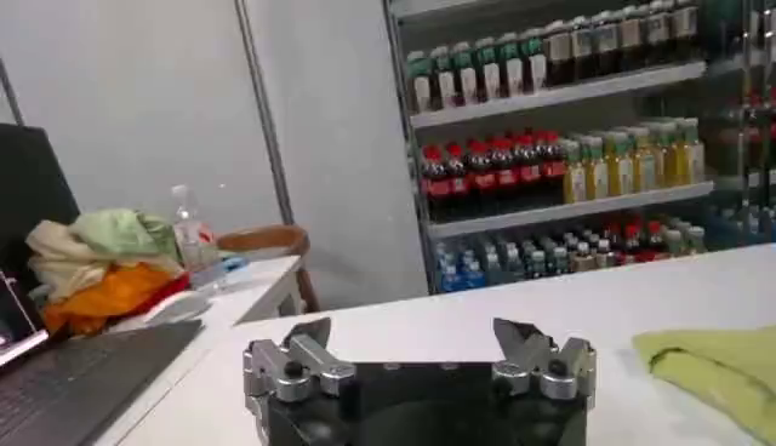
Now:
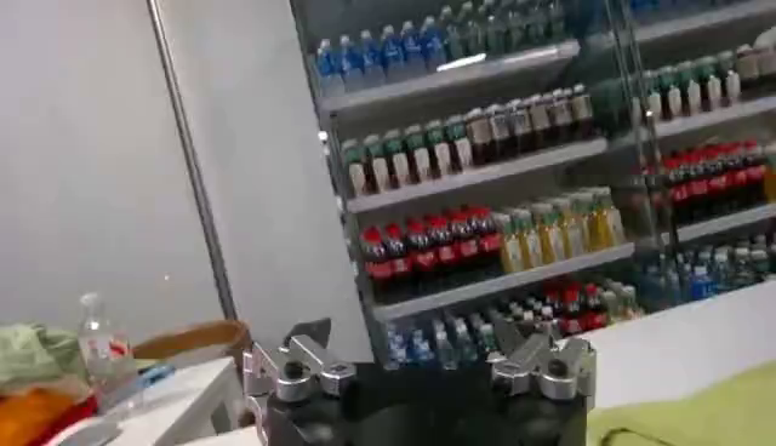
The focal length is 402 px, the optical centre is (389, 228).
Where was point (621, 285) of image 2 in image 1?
[689, 225]
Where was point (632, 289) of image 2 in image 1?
[700, 230]
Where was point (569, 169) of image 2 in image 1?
[654, 95]
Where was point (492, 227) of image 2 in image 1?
[558, 153]
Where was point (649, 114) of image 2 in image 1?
[768, 34]
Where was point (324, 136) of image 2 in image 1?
[393, 45]
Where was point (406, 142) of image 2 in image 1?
[477, 56]
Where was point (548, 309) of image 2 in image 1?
[605, 242]
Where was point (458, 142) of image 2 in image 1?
[533, 58]
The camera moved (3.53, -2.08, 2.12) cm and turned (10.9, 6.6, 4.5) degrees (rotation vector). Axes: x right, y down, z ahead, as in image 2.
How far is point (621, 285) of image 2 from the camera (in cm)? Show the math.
In image 1: (689, 225)
Lens distortion: small
Corrected for the turn = (689, 225) rotated by (-10.9, -6.6, -4.5) degrees = (627, 279)
Parallax in x = 627 - 621 = 6 px, too small to triangulate
Depth by eye: about 138.0 cm
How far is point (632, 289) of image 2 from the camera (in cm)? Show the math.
In image 1: (700, 230)
Lens distortion: small
Corrected for the turn = (700, 230) rotated by (-10.9, -6.6, -4.5) degrees = (637, 283)
Parallax in y = 283 - 289 = -6 px, too small to triangulate
Depth by eye: about 133.4 cm
